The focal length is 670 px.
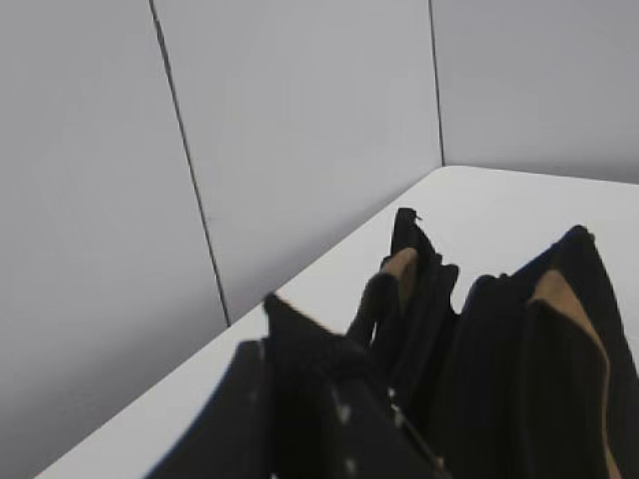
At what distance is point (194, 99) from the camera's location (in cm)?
56.7

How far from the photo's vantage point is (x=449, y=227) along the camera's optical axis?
26.81 inches

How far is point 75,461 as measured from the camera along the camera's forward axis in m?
0.485

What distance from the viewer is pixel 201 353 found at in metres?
0.574

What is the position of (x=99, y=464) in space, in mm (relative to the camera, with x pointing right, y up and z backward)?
(-157, -160, -478)

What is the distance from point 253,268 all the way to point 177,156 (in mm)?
147

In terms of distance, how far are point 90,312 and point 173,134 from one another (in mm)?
162

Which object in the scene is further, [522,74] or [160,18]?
[522,74]

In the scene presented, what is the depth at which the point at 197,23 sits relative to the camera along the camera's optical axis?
0.553m

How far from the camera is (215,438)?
0.279 ft

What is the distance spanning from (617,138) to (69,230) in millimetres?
550

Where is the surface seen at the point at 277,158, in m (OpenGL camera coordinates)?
(-0.041, 0.079, -0.648)

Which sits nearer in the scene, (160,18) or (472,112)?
(160,18)

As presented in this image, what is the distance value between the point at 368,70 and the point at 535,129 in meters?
0.201

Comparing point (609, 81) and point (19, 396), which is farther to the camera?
point (609, 81)

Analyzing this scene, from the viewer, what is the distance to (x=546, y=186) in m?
0.721

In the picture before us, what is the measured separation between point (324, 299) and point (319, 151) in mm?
164

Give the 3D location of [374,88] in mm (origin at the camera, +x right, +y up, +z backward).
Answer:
(60, 165, -731)

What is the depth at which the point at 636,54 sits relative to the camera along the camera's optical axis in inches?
26.16

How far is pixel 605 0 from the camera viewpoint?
0.657 metres

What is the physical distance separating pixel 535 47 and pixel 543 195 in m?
0.157
